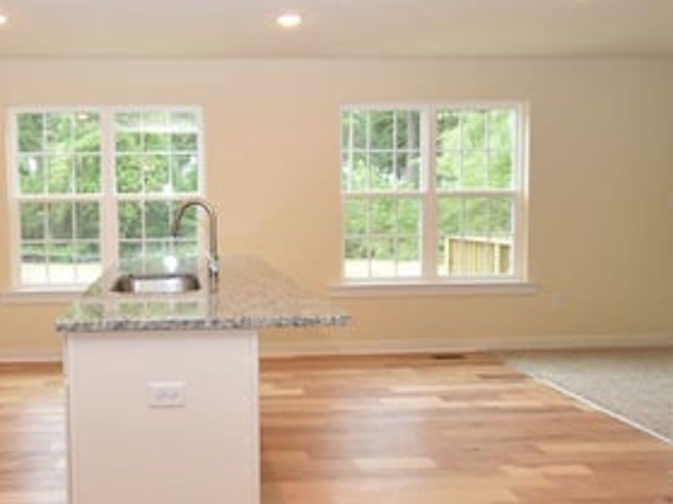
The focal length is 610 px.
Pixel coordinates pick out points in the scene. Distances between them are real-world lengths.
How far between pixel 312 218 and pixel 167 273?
2169 millimetres

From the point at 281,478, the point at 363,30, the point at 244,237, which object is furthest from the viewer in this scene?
the point at 244,237

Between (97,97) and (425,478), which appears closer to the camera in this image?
(425,478)

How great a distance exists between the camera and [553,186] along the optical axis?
541 centimetres

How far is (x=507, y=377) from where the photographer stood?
4638mm

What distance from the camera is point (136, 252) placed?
15.5 ft

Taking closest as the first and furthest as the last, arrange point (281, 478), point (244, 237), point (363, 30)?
point (281, 478)
point (363, 30)
point (244, 237)

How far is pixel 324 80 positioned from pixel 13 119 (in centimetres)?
250

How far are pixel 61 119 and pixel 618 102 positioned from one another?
455 cm

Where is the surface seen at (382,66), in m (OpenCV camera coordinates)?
(0.33, -1.52, 4.98)

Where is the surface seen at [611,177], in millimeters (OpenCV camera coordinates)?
(2192, -649, 5508)

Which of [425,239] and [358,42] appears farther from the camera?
[425,239]

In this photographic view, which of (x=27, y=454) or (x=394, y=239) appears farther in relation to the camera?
(x=394, y=239)

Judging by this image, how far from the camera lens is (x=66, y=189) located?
178 inches

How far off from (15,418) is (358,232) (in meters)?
2.94

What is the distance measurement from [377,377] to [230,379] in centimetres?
268

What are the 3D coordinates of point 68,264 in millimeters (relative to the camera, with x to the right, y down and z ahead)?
(-2181, 95, 4607)

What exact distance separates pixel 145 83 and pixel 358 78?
171 cm

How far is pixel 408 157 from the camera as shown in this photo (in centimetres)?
519

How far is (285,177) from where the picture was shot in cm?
487

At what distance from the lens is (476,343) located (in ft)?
17.6

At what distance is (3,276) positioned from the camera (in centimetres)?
439

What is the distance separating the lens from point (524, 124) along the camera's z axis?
5.32 m
